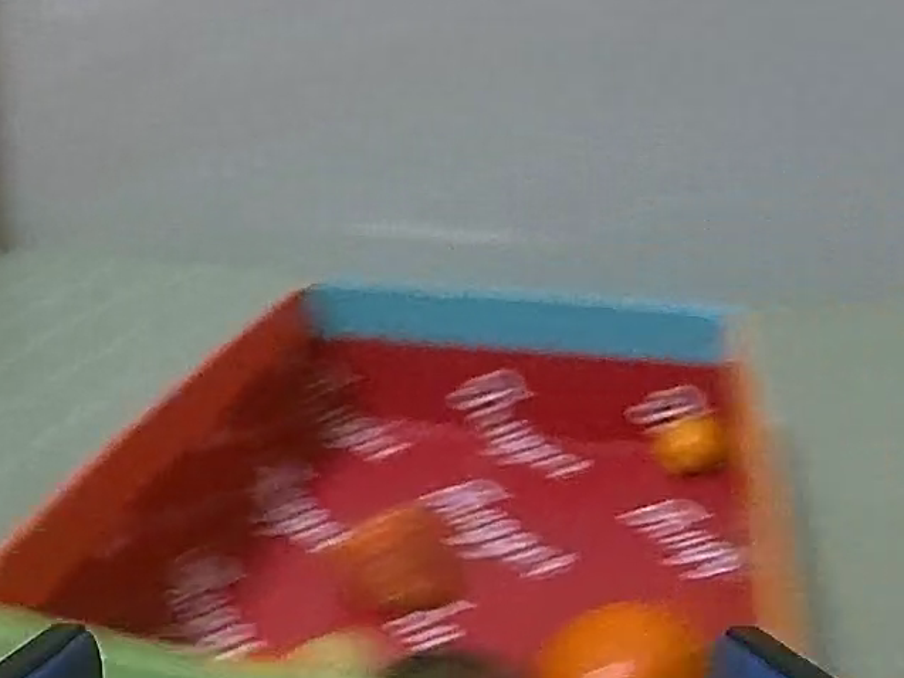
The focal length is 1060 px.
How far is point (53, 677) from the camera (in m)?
0.112
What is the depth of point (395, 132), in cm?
63.0
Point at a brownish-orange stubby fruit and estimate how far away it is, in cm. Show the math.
Pixel: (396, 566)
Opposite edges: (340, 582), (448, 547)
Span in the image = √((448 - 340)² + (582 - 547)²) = 114 px
Real span ≈ 3.2 cm
Depth = focal length × real span / span in the image = 1060 × 3.2 / 114 = 29.8 cm
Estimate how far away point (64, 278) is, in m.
0.624
